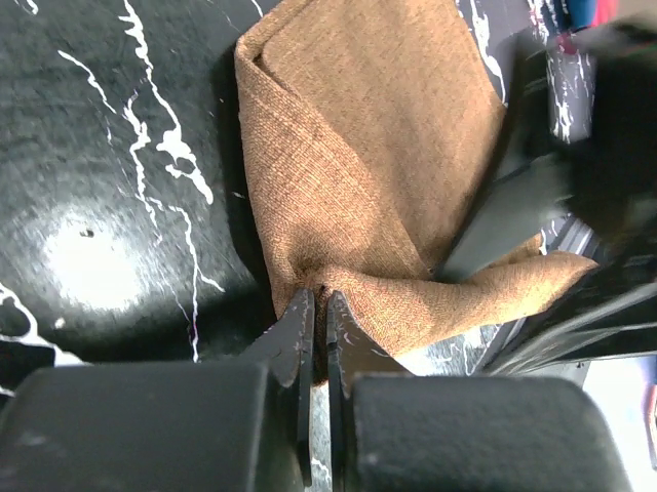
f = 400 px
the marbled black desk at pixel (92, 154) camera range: 115 millimeters.
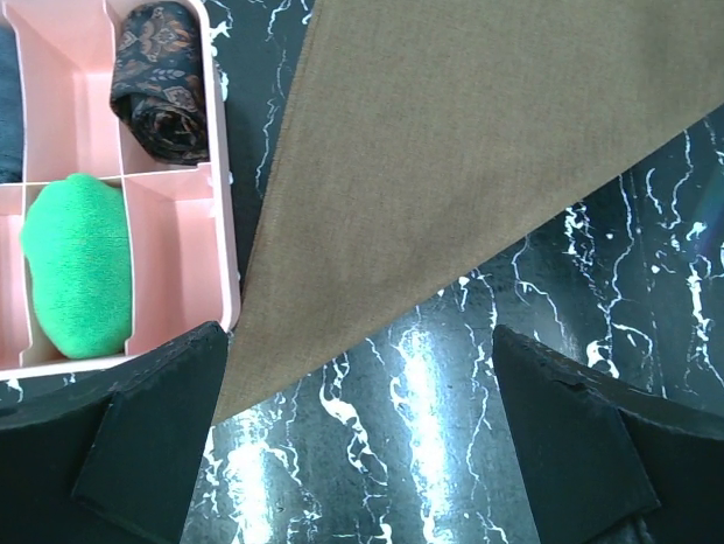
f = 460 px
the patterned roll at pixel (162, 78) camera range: 276 millimeters.
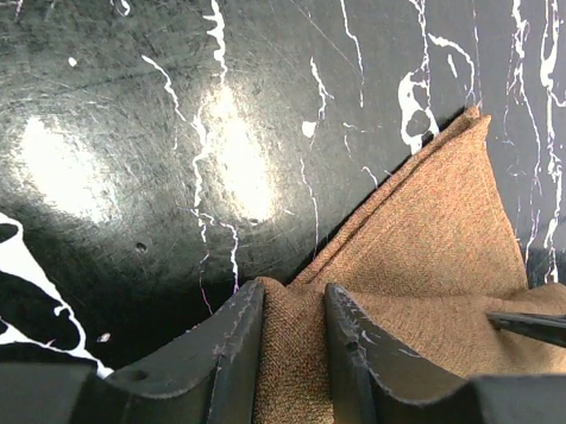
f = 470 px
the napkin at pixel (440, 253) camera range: 211 millimeters.
